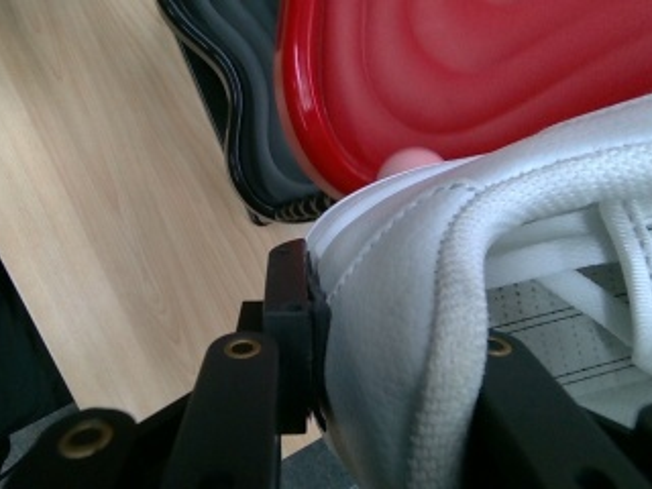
Prompt: I need the actual distance from pixel x=53, y=194 to pixel x=280, y=159, not the on-screen one. (in meters)
Response: About 0.237 m

Prompt: Work out which of pixel x=53, y=194 and pixel x=551, y=196 is closer to the camera.
Response: Pixel x=551, y=196

Prompt: Answer this for the image: pixel x=280, y=159 closer to the camera than pixel x=402, y=29? Answer yes or no.
Response: No

Prompt: For this image, determine the depth of pixel x=324, y=92. (in meters)
Response: About 0.188 m

Prompt: Where along the depth axis is pixel x=31, y=166, counting from the camera in meters?
Response: About 0.425 m

Prompt: How far into the scene is pixel x=92, y=310, counting from the camera in meters?
Response: About 0.449 m

